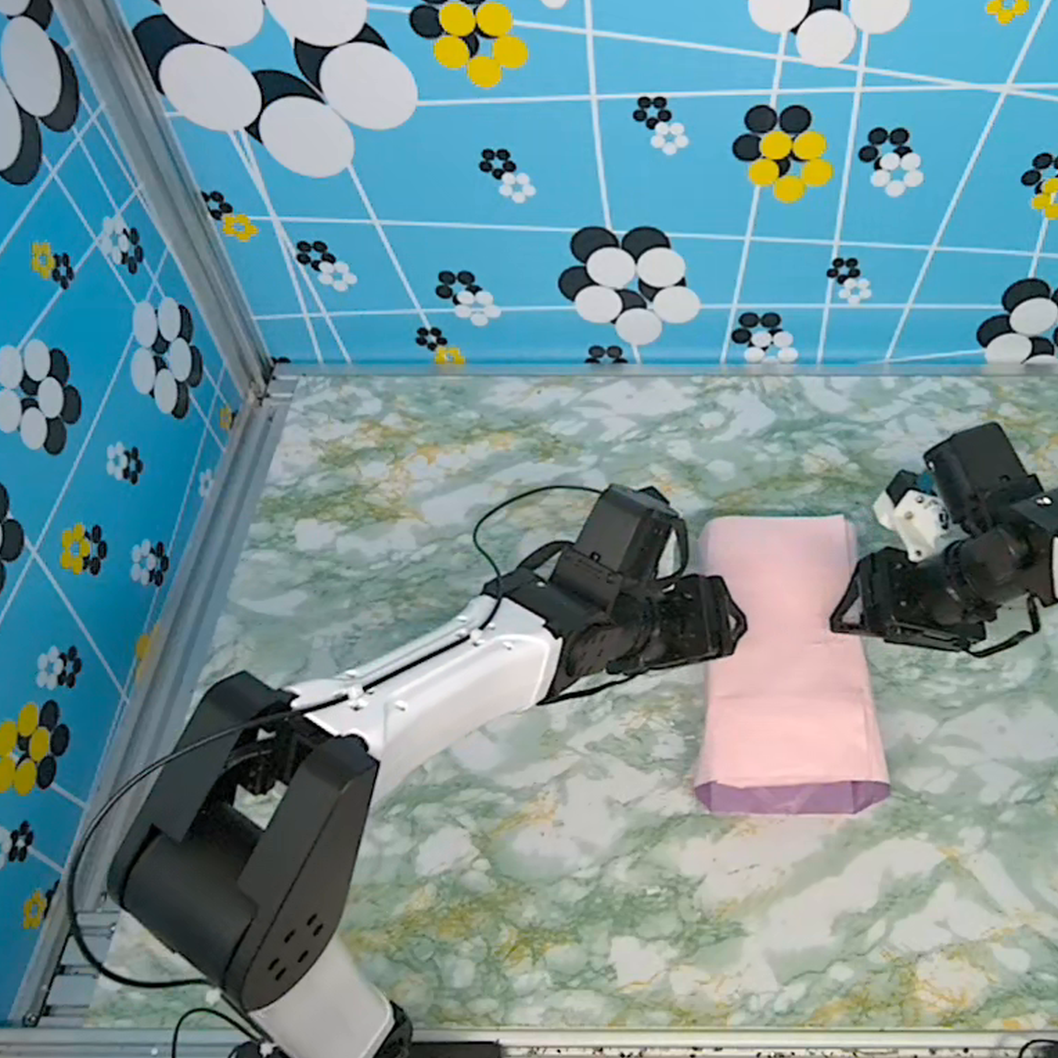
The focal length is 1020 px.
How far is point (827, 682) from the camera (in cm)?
89.5
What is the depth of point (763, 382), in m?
1.22
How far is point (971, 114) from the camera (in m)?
1.02
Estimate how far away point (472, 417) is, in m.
1.19
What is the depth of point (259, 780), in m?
0.51
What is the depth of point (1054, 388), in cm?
121.3
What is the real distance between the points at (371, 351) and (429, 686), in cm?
79.4
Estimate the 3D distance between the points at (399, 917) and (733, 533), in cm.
44.2
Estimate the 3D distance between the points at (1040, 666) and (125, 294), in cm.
96.6
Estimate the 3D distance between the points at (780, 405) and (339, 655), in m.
0.56
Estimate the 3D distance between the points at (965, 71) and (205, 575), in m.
0.93
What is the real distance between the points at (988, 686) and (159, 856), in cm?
73.0
